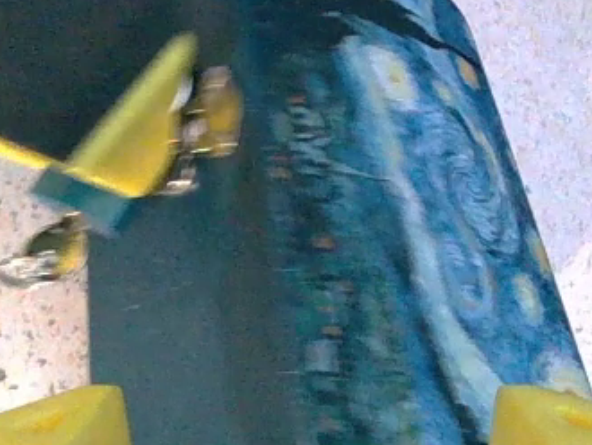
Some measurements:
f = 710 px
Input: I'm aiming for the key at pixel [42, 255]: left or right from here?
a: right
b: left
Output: b
